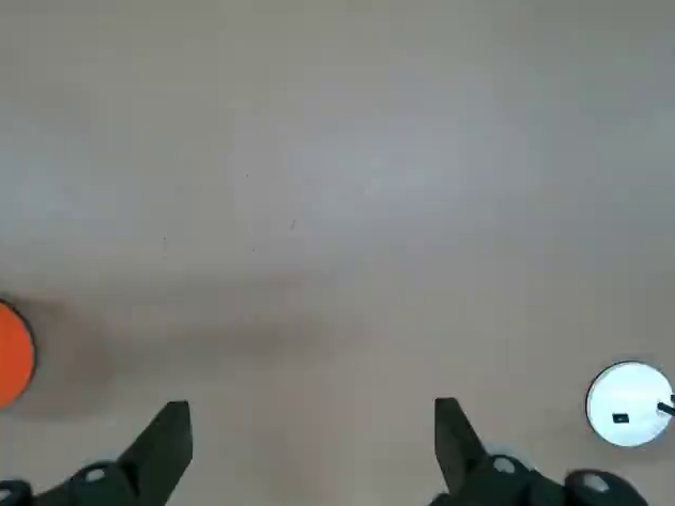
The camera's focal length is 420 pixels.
Taking depth into account, the spot at (339, 63) and the spot at (635, 368) are 66.9 centimetres apart.
The 3D distance between the spot at (290, 448) and the spot at (442, 350) comes to 28.8 centimetres.
Looking through the camera, the spot at (611, 254) is about 64.3 centimetres away.
